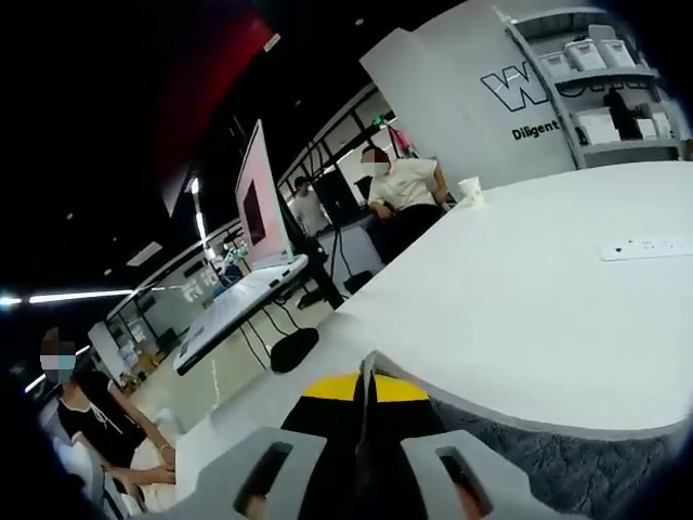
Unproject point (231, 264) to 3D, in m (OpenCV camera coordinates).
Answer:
(-2.136, -0.091, 3.377)

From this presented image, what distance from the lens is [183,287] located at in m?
4.201

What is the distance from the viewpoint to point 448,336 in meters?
0.229

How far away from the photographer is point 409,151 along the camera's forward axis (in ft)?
7.164

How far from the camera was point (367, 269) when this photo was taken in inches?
83.83

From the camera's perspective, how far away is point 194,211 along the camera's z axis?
364.2 centimetres

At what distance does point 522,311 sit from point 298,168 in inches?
205.77

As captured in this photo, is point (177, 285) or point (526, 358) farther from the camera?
point (177, 285)

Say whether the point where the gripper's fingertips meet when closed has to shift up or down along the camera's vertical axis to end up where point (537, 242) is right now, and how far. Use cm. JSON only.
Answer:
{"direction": "up", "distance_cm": 10.0}

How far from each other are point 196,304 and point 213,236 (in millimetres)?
1685

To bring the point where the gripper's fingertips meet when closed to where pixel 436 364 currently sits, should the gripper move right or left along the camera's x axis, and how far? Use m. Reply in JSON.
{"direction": "right", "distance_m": 0.064}

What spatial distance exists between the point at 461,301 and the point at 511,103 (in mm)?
2379

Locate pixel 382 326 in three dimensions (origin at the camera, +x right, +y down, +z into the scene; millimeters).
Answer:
(32, 79, 313)

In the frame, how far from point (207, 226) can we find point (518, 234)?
563.2 cm

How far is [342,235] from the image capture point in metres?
2.121

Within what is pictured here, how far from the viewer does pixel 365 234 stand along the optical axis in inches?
75.78

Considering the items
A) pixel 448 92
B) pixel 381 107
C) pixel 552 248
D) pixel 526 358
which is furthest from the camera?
pixel 381 107

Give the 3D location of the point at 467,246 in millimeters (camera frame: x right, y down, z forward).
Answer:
(209, -46, 409)

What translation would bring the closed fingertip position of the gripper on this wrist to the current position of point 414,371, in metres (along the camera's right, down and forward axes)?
(0.043, 0.046, 0.082)

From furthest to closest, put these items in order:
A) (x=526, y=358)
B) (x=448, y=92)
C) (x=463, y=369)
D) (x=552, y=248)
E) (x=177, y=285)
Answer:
(x=177, y=285) > (x=448, y=92) > (x=552, y=248) > (x=463, y=369) > (x=526, y=358)

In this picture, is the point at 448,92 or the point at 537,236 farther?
the point at 448,92

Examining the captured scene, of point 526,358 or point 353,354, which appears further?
point 353,354

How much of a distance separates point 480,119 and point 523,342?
239.7 cm

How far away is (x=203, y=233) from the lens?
4471 millimetres

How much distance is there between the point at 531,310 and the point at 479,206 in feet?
1.686

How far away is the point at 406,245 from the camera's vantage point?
1.833 m

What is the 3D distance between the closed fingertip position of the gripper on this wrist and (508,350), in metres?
0.130
